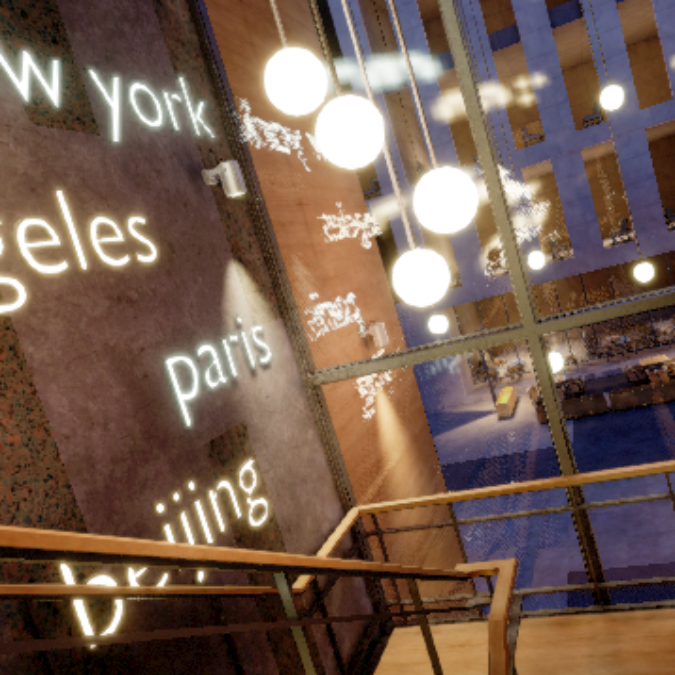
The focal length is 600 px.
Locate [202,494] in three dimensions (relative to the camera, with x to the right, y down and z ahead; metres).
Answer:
(-0.82, 0.98, 3.85)

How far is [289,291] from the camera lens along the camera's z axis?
5343 millimetres

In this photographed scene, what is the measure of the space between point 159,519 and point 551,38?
20416 mm

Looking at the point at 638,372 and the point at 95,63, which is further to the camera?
the point at 638,372

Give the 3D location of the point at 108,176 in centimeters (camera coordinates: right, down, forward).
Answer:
(-135, -97, 377)

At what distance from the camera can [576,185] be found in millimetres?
19515

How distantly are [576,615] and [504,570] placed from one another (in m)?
1.65

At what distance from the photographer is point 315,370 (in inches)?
214

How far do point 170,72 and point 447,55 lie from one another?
60.8 ft

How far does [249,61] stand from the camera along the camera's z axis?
5813mm

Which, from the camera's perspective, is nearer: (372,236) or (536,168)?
(372,236)

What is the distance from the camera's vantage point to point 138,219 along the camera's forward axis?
3.89 meters

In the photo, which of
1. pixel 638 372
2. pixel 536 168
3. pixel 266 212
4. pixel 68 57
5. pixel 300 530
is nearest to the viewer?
pixel 68 57

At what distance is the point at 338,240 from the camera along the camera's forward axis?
6769mm

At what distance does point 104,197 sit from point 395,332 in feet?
15.3

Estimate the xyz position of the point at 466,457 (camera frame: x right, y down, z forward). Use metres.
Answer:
(3.71, 3.39, 16.79)

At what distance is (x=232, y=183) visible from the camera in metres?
4.56

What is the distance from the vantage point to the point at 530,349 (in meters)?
4.52

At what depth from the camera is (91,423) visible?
3.24 metres

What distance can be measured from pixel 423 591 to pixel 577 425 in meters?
11.5

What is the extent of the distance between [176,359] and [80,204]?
1.05 m

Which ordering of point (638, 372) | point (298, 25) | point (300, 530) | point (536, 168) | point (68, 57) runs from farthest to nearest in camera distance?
point (536, 168), point (638, 372), point (298, 25), point (300, 530), point (68, 57)

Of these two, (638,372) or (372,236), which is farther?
(638,372)
